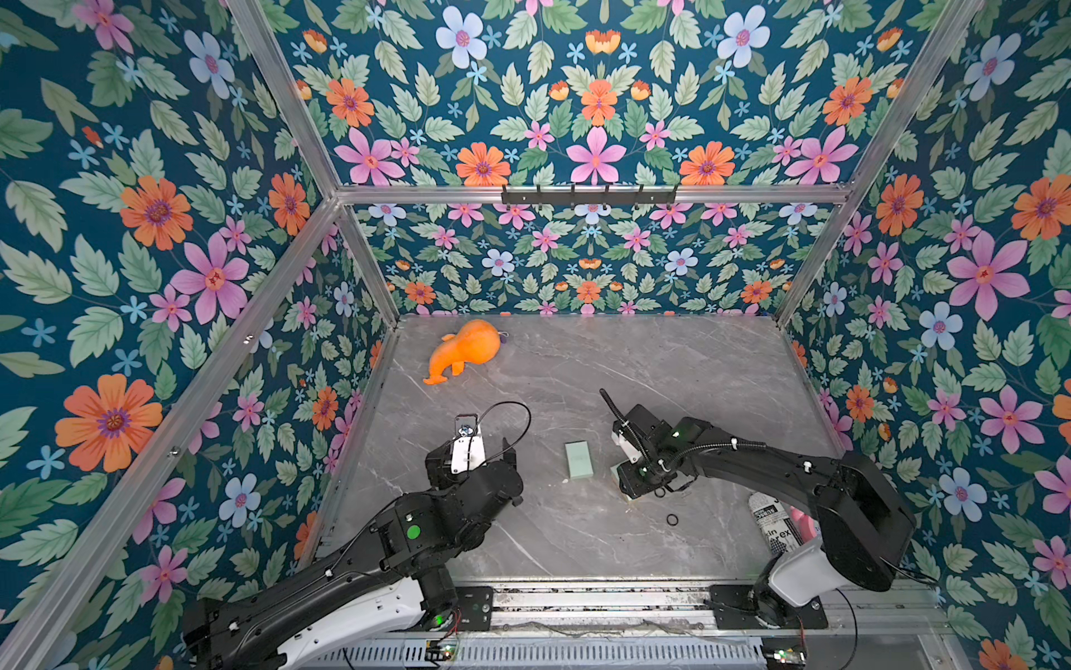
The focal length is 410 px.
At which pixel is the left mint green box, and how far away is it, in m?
(578, 456), 0.920 m
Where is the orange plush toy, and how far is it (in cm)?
(477, 342), 108.2 cm
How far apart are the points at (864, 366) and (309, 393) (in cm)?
125.8
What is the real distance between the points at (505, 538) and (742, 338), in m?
0.839
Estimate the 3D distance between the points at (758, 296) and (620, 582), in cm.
88.0
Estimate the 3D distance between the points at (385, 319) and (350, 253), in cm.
24.1
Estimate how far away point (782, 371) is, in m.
1.105
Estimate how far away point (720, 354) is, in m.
1.146
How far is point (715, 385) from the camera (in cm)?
107.5
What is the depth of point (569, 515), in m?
0.866
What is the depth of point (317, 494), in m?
0.922
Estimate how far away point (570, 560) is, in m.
0.813
